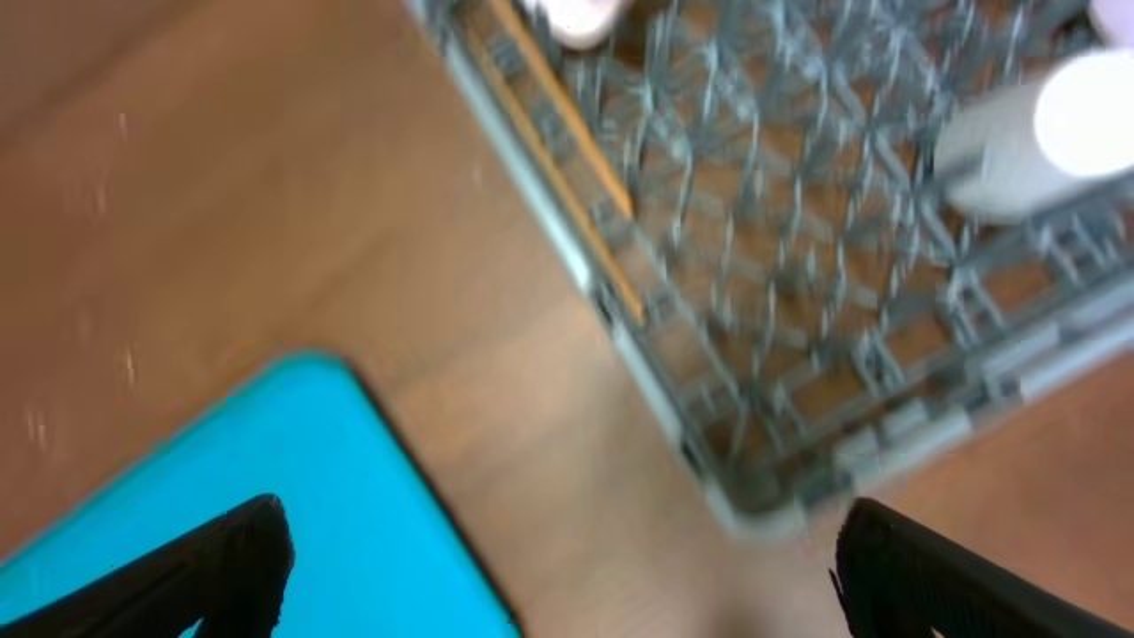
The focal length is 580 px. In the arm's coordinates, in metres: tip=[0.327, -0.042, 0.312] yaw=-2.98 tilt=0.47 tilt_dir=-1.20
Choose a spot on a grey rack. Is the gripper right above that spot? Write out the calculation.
Grey rack: pixel (800, 266)
Spot straight below the gripper: (610, 381)
Error right in the picture ≈ 0.130 m
Error up in the picture ≈ 0.081 m
Picture right, in the arm's axes = (cos(yaw), sin(yaw)) = (cos(-2.98), sin(-2.98)) = (-0.987, -0.161)
Picture up, in the arm's axes = (-sin(yaw), cos(yaw)) = (0.161, -0.987)
Move = error right * picture right + error up * picture up = 0.130 * (-0.987, -0.161) + 0.081 * (0.161, -0.987) = (-0.115, -0.101) m
New position = tip + move = (0.327, -0.042) + (-0.115, -0.101) = (0.212, -0.143) m
Distance to move = sqrt((-0.115)^2 + (-0.101)^2) = 0.153 m
Lined up (within 0.02 m)? 0.153 >= 0.02, so no
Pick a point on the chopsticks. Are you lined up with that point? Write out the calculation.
Chopsticks: pixel (592, 155)
Spot straight below the gripper: (610, 381)
Error right in the picture ≈ -0.012 m
Error up in the picture ≈ 0.155 m
Picture right, in the arm's axes = (cos(yaw), sin(yaw)) = (cos(-2.98), sin(-2.98)) = (-0.987, -0.161)
Picture up, in the arm's axes = (-sin(yaw), cos(yaw)) = (0.161, -0.987)
Move = error right * picture right + error up * picture up = -0.012 * (-0.987, -0.161) + 0.155 * (0.161, -0.987) = (0.037, -0.151) m
New position = tip + move = (0.327, -0.042) + (0.037, -0.151) = (0.364, -0.193) m
Distance to move = sqrt(0.037^2 + (-0.151)^2) = 0.155 m
Lined up (within 0.02 m)? 0.155 >= 0.02, so no
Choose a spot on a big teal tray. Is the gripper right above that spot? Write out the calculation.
Big teal tray: pixel (328, 470)
Spot straight below the gripper: (610, 381)
Error right in the picture ≈ -0.214 m
Error up in the picture ≈ -0.072 m
Picture right, in the arm's axes = (cos(yaw), sin(yaw)) = (cos(-2.98), sin(-2.98)) = (-0.987, -0.161)
Picture up, in the arm's axes = (-sin(yaw), cos(yaw)) = (0.161, -0.987)
Move = error right * picture right + error up * picture up = -0.214 * (-0.987, -0.161) + (-0.072) * (0.161, -0.987) = (0.200, 0.106) m
New position = tip + move = (0.327, -0.042) + (0.200, 0.106) = (0.527, 0.064) m
Distance to move = sqrt(0.200^2 + 0.106^2) = 0.226 m
Lined up (within 0.02 m)? 0.226 >= 0.02, so no
